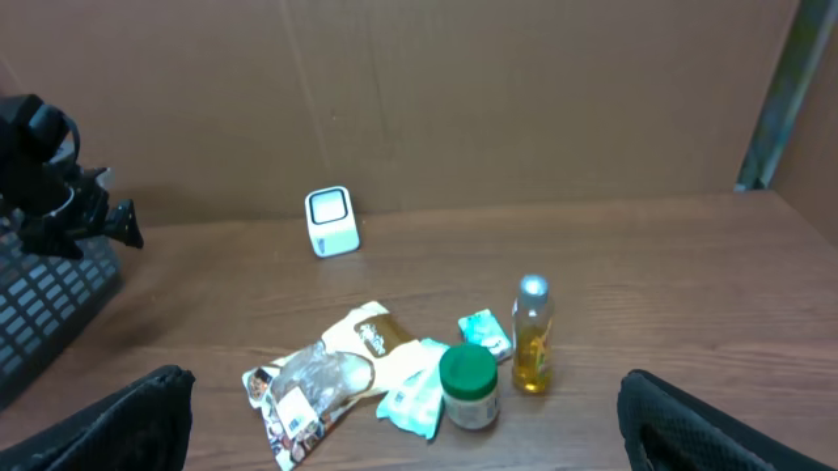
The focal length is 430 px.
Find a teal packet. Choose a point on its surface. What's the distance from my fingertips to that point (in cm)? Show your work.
Where the fingertips would meet: pixel (414, 389), depth ≈ 9.5 cm
Teal packet: pixel (411, 403), depth ≈ 52.3 cm
Ahead = object depth - fingertip depth = 52.3 - 9.5 = 42.8 cm
Right of the fingertips ≈ -0.4 cm
Down from the fingertips ≈ 17.5 cm
Straight-line distance = sqrt(ahead^2 + right^2 + down^2) = sqrt(42.8^2 + (-0.4)^2 + 17.5^2) = 46.2 cm
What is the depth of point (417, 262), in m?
0.783
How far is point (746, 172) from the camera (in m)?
0.803
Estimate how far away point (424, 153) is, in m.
0.850
